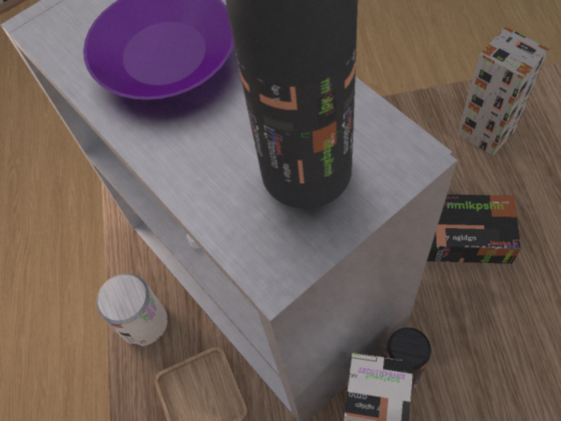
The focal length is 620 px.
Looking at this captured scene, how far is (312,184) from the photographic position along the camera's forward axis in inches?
18.29

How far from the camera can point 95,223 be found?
195.5 cm

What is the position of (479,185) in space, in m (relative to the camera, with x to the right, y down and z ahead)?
(0.323, -0.041, 1.002)

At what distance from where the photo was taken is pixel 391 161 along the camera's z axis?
0.512 metres

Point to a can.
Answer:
(131, 310)

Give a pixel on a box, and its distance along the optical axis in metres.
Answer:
[500,89], 0.904 metres

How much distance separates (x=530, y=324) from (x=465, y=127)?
0.337m

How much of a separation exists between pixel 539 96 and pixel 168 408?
801 millimetres

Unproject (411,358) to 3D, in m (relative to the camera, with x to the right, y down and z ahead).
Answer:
(0.158, 0.178, 0.744)

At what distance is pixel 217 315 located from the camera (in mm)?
914

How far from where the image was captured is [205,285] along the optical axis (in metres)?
0.705

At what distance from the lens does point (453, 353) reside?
0.876m

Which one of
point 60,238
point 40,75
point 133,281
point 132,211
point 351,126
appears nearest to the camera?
point 351,126

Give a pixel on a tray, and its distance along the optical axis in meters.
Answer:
(201, 389), 0.877 meters

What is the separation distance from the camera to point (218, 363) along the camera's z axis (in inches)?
35.17

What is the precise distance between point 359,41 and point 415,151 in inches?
71.41

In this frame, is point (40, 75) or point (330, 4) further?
point (40, 75)

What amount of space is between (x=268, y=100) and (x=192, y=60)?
220mm

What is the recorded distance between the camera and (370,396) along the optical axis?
663 mm

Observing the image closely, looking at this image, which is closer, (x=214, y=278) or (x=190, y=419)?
(x=214, y=278)
